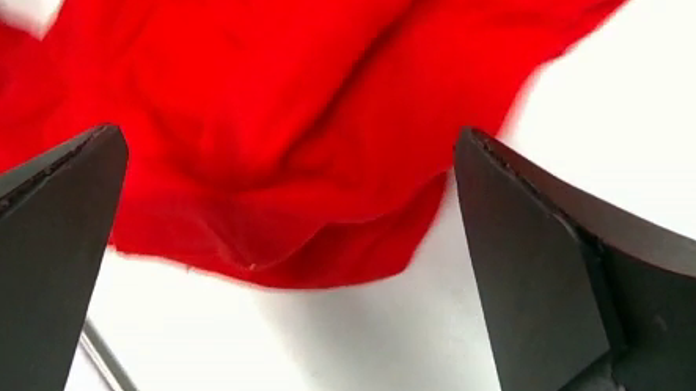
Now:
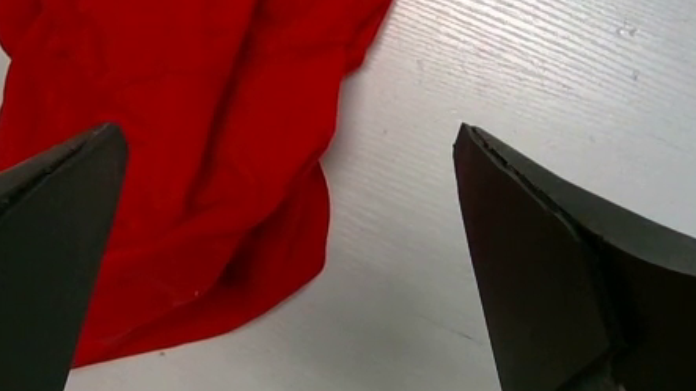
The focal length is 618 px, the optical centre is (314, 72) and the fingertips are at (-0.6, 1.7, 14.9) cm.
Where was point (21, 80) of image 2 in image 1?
out of view
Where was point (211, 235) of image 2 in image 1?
[294, 218]
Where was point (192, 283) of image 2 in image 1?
[253, 253]
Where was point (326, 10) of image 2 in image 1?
out of view
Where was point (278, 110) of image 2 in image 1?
[442, 80]
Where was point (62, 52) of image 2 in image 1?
out of view
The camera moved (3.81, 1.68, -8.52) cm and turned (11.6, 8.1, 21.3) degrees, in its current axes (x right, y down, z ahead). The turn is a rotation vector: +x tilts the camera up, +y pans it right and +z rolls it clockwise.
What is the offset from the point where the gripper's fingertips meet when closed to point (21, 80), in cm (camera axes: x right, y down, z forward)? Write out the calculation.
Match in image 1: out of view, so can't triangulate
Depth by eye ≈ 35.2 cm
Right of the camera ≈ -16.9 cm
Down from the camera ≈ 0.5 cm
From the fingertips = (right, down, depth) - fingertips = (-16.9, 0.5, 35.2) - (-0.6, 1.7, 14.9) = (-16.3, -1.2, 20.3) cm
Is that point where the fingertips would close? no
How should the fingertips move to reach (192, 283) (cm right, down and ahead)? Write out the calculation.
Match in image 1: (253, 253)
Lens distortion: small
With the camera's turn undone = (253, 253) rotated by (-11.6, -8.1, -21.3) degrees = (258, 430)
Shift in y = 430 - 283 = 147 px
Pixels from centre = 430 - 72 = 358 px
Depth = (focal length · move down - pixels from centre · move ahead) / shift = (618 · 1.68 - 358 · (-8.52)) / 147 = (1038.24 - (-3050.16)) / 147 = 4088.4 / 147 = 27.8 cm
Right of the camera = (x - centre x) · depth / focal length = (192 - 314) · 27.8 / 618 = -5.5 cm
Down from the camera = (y - centre y) · depth / focal length = (283 - 72) · 27.8 / 618 = 9.5 cm
From the fingertips = (right, down, depth) - fingertips = (-5.5, 9.5, 27.8) - (-0.6, 1.7, 14.9) = (-4.9, 7.8, 12.9) cm
Is that point where the fingertips would close? no
